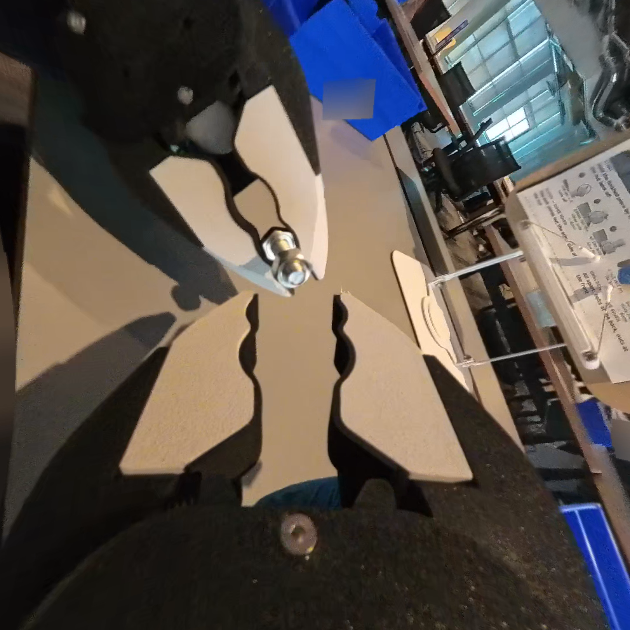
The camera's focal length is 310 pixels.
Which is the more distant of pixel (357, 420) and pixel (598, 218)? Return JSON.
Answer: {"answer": "pixel (598, 218)"}
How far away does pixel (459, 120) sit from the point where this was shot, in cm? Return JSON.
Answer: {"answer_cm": 402.7}
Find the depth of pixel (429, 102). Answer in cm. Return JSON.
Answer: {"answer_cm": 236.2}
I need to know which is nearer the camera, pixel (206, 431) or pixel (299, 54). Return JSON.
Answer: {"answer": "pixel (206, 431)"}
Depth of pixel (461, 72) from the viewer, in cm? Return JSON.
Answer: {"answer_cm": 403.5}
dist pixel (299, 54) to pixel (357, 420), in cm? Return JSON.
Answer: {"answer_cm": 48.5}
